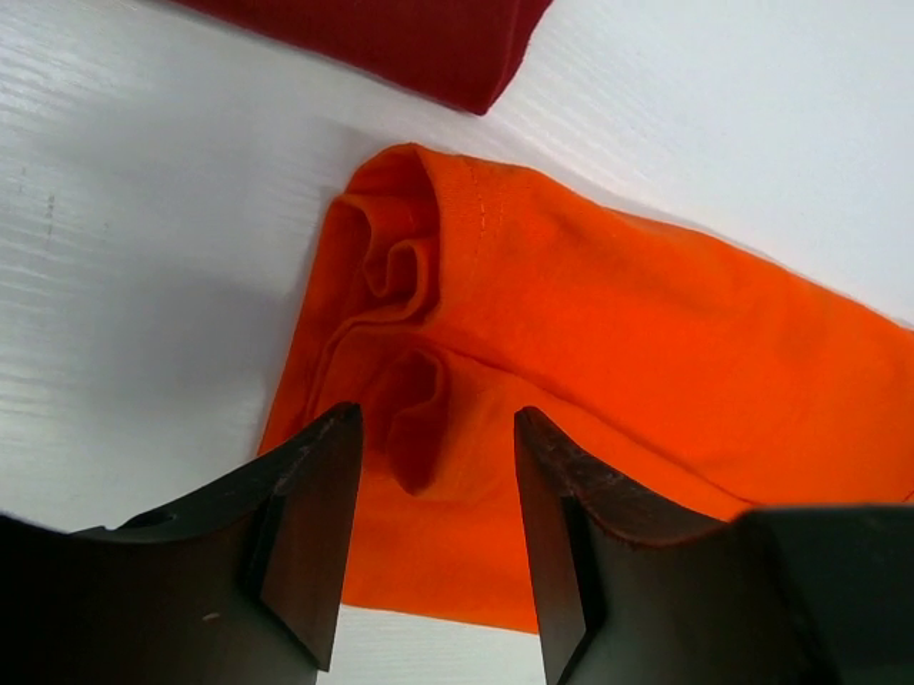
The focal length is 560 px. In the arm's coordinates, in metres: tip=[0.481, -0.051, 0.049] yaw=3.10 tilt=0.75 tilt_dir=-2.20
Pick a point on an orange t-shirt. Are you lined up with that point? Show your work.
Orange t-shirt: at (649, 370)
Spot straight below the gripper: (431, 404)
Gap right in the picture: about 0.099 m
Gap up in the picture: about -0.011 m, ignoring height (the point only appears above the landing spot because of the viewpoint)
Picture right, in the arm's axes = (cos(yaw), sin(yaw)) = (cos(3.10), sin(3.10)) = (-0.999, 0.042)
Picture up, in the arm's axes = (-sin(yaw), cos(yaw)) = (-0.042, -0.999)
Move = gap right * picture right + gap up * picture up = 0.099 * (-0.999, 0.042) + (-0.011) * (-0.042, -0.999) = (-0.098, 0.015) m
Goal = tip + move = (0.481, -0.051) + (-0.098, 0.015) = (0.383, -0.036) m
Length of the move = sqrt((-0.098)^2 + 0.015^2) = 0.099 m
Lined up (within 0.02 m)? 0.099 >= 0.02, so no
